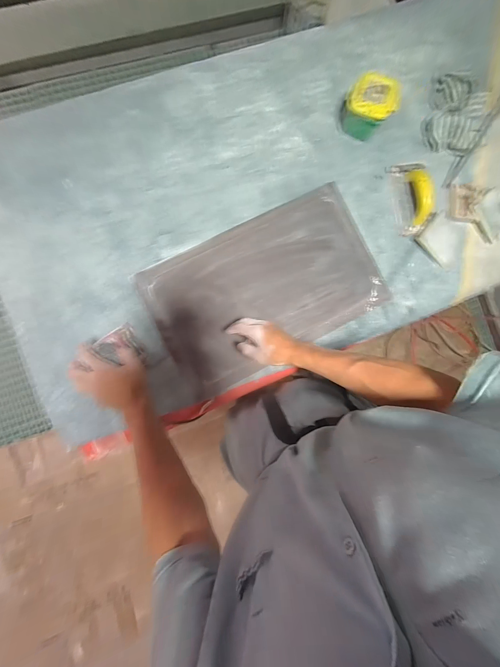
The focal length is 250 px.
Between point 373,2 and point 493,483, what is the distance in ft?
6.30

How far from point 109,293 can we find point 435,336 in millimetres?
1674

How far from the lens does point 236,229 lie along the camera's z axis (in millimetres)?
635

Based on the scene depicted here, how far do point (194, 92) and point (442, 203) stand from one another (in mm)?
720

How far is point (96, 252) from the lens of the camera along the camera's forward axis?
599 mm

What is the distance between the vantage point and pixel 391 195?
0.68 meters

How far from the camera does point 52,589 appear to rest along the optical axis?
1.26m

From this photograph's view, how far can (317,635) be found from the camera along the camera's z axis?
0.560 ft

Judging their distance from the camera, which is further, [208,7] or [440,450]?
[208,7]

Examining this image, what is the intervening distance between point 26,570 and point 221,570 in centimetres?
176.2

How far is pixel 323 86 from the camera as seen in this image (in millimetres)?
670

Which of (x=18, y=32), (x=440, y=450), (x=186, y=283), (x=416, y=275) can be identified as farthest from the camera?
(x=18, y=32)

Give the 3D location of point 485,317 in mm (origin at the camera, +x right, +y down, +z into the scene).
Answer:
(1441, -98, 1543)

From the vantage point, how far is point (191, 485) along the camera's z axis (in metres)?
0.40

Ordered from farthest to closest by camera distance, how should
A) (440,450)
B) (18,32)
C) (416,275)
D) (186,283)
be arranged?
(18,32), (416,275), (186,283), (440,450)

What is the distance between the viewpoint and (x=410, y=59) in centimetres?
72.5

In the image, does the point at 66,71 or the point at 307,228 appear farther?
the point at 66,71

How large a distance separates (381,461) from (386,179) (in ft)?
2.43

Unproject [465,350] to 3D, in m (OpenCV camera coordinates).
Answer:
(1.269, 0.099, 1.485)

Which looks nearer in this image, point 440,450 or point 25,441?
point 440,450

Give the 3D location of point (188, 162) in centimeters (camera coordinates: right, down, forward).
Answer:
(-15.3, -42.7, 63.2)

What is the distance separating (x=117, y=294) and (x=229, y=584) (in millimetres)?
577

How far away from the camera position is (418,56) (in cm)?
71.8
